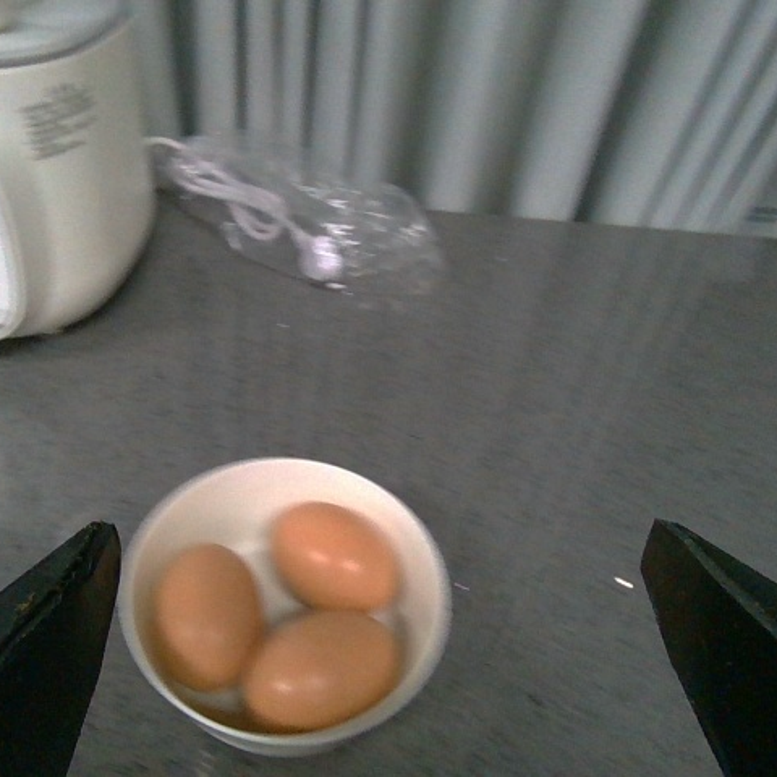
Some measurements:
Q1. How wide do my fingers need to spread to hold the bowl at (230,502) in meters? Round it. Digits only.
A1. 0.12

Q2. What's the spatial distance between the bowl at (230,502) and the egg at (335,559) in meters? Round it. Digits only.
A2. 0.05

